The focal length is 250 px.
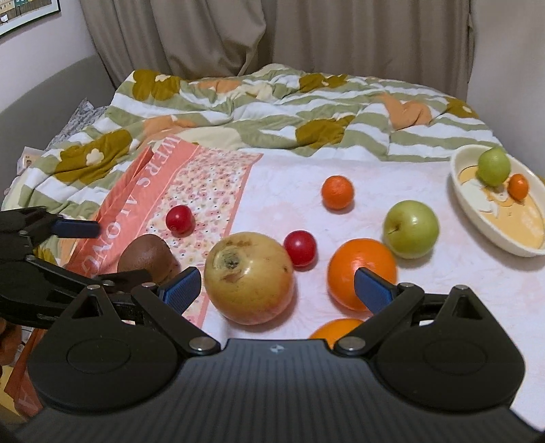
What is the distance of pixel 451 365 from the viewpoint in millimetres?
40

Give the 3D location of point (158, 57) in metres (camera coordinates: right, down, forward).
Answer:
(-0.675, -0.872, 1.158)

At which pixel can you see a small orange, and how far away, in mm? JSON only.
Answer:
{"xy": [337, 192], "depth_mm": 260}

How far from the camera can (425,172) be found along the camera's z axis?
30.5 cm

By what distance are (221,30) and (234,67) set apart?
0.240 m

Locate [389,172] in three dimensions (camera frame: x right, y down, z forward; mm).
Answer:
(149, -49, 309)

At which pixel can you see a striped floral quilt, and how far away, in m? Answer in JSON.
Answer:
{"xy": [272, 105], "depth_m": 0.822}

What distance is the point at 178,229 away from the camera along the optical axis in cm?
26.2

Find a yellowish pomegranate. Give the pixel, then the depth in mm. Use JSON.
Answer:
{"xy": [250, 276], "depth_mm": 167}

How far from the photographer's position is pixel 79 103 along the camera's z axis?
99.2 cm

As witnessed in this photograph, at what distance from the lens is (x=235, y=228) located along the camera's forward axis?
270mm

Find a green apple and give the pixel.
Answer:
(493, 166)

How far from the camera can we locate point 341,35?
106.9cm

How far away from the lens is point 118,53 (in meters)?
1.109

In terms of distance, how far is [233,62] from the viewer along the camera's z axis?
47.06 inches

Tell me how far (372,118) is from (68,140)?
114.4cm

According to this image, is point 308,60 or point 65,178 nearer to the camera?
point 65,178

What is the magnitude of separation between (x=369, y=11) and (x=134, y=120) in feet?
4.006

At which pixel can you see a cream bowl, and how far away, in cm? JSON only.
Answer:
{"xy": [477, 211], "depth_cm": 20.5}

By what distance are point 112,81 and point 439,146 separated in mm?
1783

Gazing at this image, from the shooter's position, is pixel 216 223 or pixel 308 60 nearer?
pixel 216 223
